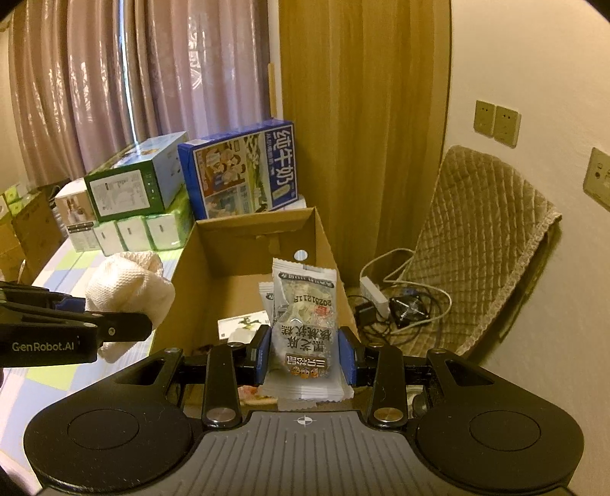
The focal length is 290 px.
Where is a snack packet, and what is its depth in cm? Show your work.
Location: (304, 334)
Edge pixels: (274, 318), (336, 318)
Span in pixels = 336 − 274 = 62 px
Real span ≈ 3.1 cm
Distance = focal length × real span ÷ span in pixels = 290 × 3.1 ÷ 62 = 14.5 cm
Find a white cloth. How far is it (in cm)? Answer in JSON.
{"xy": [130, 281], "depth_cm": 14.5}
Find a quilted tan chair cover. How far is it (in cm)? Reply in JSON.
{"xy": [488, 221], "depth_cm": 56.4}
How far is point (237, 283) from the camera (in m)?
0.525
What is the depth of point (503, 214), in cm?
51.2
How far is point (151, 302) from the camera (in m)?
0.158
